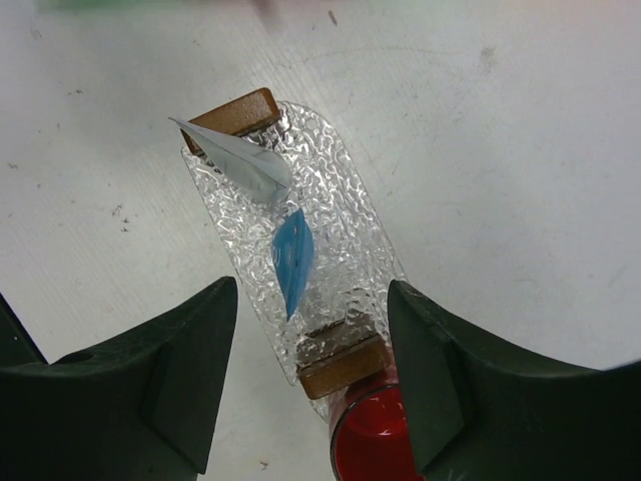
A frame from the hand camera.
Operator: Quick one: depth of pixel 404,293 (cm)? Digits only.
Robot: 12.8
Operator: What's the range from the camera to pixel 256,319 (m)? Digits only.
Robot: 0.327
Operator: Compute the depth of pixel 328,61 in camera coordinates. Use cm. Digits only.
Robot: 31.4
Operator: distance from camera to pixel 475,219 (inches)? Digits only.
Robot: 12.9
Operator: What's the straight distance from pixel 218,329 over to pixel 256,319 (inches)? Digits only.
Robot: 8.1
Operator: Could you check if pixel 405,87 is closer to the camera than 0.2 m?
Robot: no
